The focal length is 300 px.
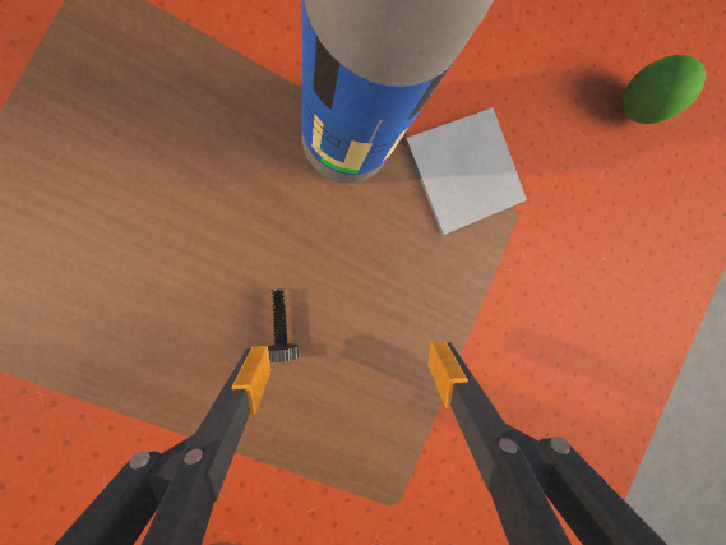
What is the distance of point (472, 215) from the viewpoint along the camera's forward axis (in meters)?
0.20

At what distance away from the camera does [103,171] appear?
0.16m

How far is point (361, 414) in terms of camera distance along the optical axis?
0.19m

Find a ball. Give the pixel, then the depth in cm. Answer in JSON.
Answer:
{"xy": [664, 88], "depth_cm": 20.6}

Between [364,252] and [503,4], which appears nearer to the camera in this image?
[364,252]

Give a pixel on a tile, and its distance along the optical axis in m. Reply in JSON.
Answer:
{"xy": [466, 170], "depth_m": 0.205}

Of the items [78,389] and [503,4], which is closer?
[78,389]

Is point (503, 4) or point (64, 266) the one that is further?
point (503, 4)

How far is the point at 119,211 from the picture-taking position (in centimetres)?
16.3

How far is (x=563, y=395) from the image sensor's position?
0.714 ft

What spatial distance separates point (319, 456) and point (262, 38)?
0.26m

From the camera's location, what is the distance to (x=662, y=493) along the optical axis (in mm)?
986

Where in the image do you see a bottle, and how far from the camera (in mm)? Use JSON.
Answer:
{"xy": [378, 61], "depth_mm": 90}

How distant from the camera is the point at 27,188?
155 mm

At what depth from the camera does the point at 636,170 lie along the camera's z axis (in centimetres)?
23.9

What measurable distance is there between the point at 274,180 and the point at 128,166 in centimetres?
8.0

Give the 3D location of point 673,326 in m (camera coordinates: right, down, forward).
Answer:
(0.240, 0.043, 0.241)

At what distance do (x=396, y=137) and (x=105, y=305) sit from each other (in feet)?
0.59

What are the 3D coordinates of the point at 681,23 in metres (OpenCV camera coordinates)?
(0.250, -0.195, 0.254)

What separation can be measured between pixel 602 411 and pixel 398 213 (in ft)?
0.69

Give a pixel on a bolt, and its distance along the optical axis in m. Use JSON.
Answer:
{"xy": [281, 347], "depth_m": 0.165}
